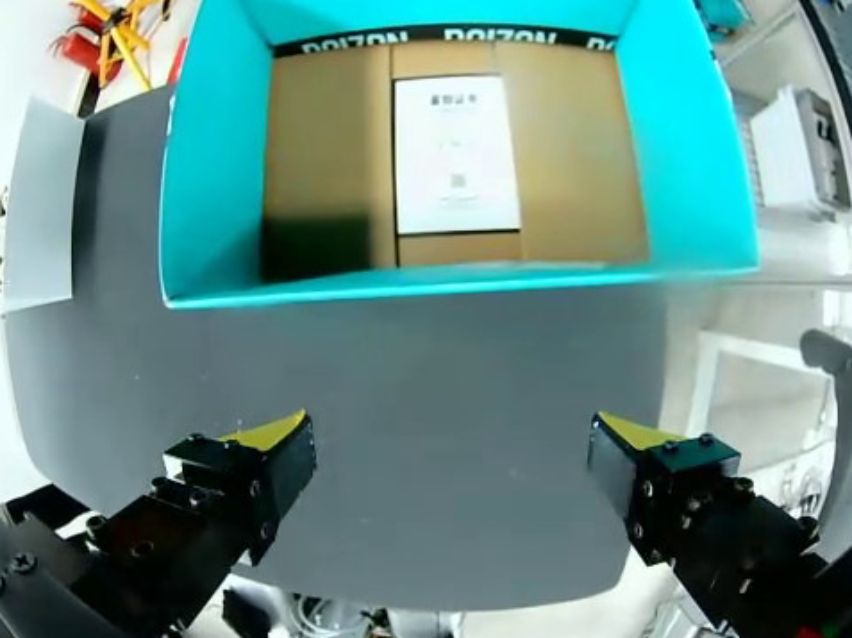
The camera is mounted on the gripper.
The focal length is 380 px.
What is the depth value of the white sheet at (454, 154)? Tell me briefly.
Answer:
Looking through the camera, the white sheet at (454, 154) is about 346 mm away.
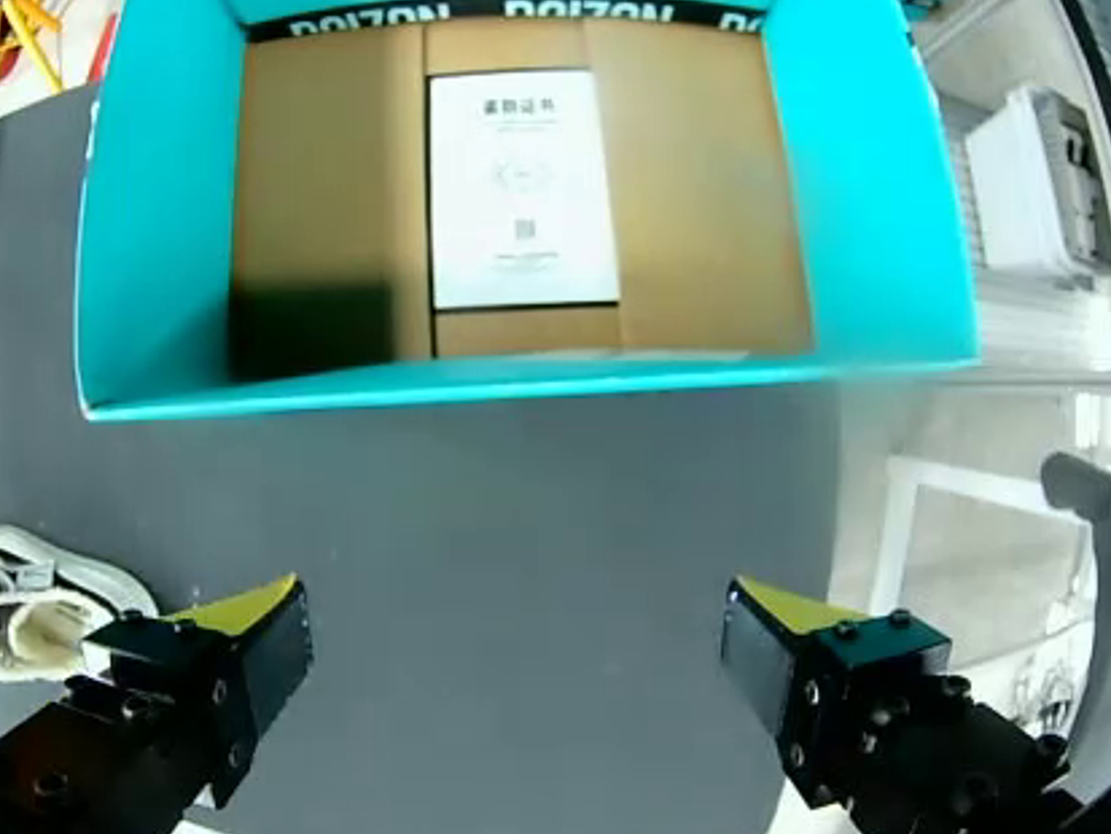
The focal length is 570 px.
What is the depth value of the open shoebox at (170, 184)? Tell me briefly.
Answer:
Looking through the camera, the open shoebox at (170, 184) is about 262 mm away.
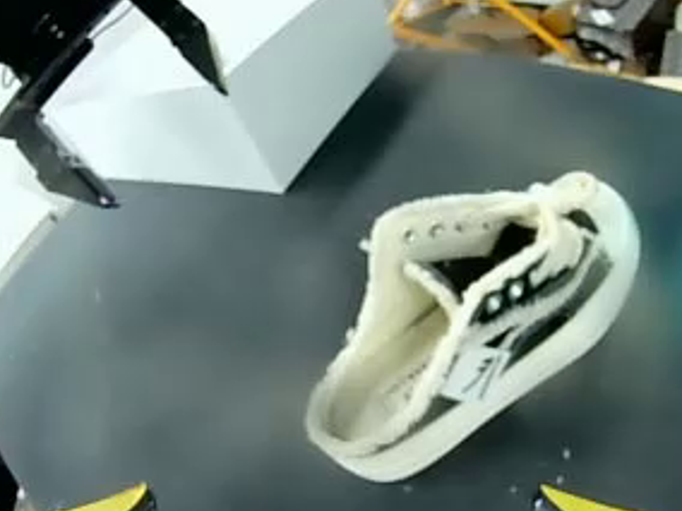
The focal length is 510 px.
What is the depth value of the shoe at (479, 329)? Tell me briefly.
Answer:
Looking through the camera, the shoe at (479, 329) is about 256 mm away.
